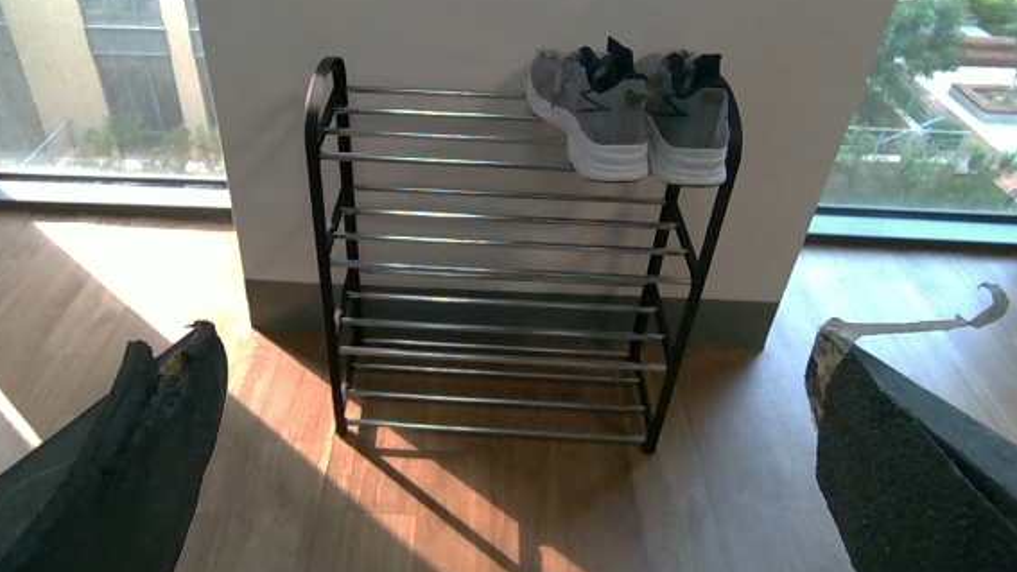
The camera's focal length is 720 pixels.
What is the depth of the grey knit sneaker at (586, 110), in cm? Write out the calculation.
Physical span ≈ 14.8 cm
Edge pixels: (585, 49), (588, 178)
Span in the image = √((588 - 585)² + (178 - 49)²) = 129 px
Distance = focal length · physical span / span in the image = 720 · 14.8 / 129 = 82.6 cm
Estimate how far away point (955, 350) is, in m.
1.195
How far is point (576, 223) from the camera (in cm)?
104.3
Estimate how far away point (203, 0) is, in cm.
89.6
